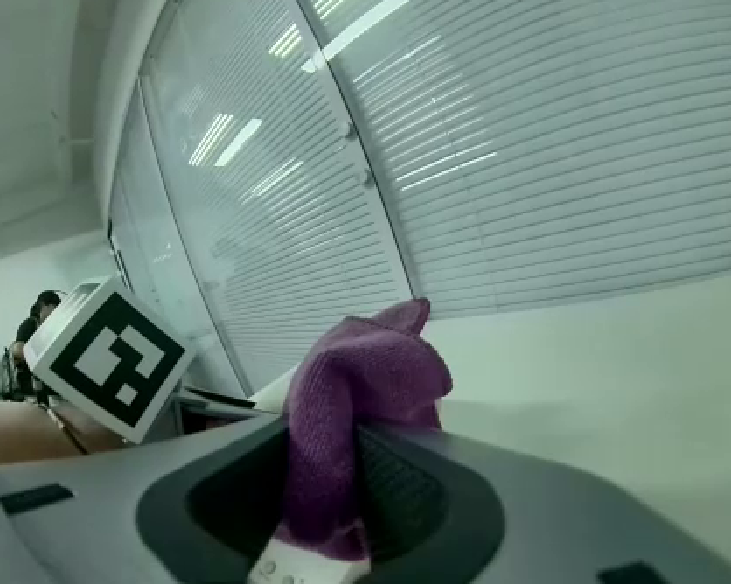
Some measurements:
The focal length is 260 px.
(1) Estimate the camera's range to the spot at (364, 37). Give it in inches. Round it.
Solution: 17 inches
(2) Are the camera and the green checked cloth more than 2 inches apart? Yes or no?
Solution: The camera can't see the green checked cloth from here.
(3) Where in the image can you see the cloth?
Solution: (361, 390)
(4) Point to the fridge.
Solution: There isn't a fridge in this view.
